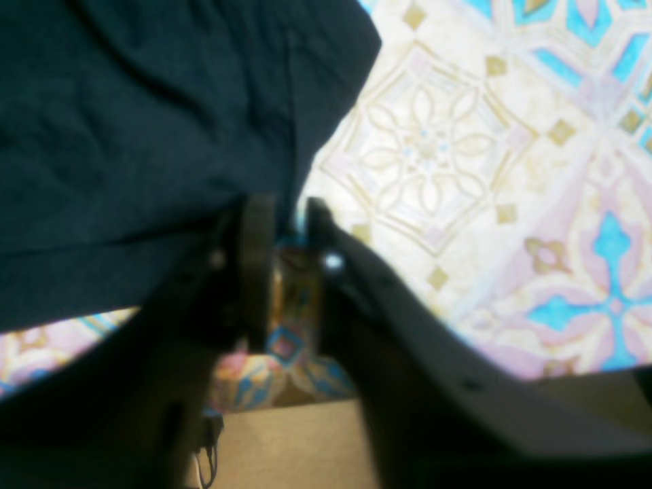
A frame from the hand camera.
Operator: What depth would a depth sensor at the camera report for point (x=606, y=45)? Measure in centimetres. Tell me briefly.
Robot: 14.0 cm or so.
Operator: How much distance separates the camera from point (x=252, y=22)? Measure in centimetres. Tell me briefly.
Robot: Around 11.8 cm.
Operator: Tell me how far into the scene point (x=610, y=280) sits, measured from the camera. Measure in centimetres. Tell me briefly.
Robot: 15.0 cm, roughly.
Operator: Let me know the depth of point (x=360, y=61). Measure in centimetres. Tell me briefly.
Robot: Depth: 12.8 cm.
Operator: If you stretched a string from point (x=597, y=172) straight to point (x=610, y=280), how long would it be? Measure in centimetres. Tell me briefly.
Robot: About 4.0 cm.
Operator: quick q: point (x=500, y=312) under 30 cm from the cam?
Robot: Yes.
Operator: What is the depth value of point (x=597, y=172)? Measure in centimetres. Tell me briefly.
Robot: Looks like 14.5 cm.
